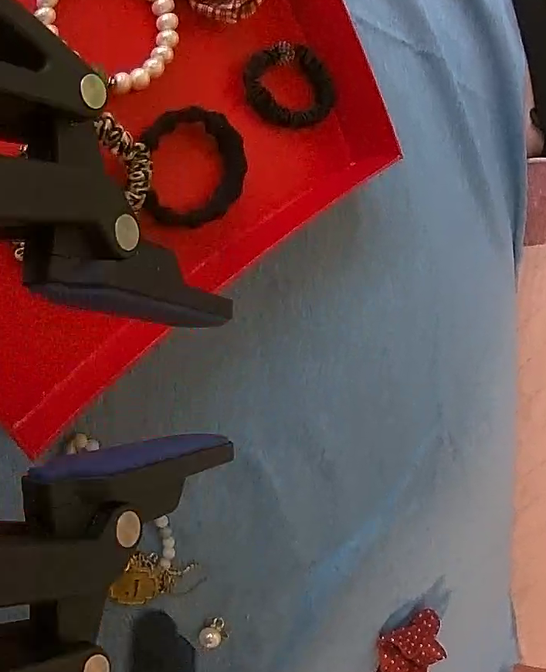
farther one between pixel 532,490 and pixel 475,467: pixel 532,490
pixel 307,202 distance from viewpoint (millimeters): 230
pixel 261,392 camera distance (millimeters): 238
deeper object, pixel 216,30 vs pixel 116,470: pixel 216,30
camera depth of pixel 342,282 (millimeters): 274
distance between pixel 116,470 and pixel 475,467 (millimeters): 400
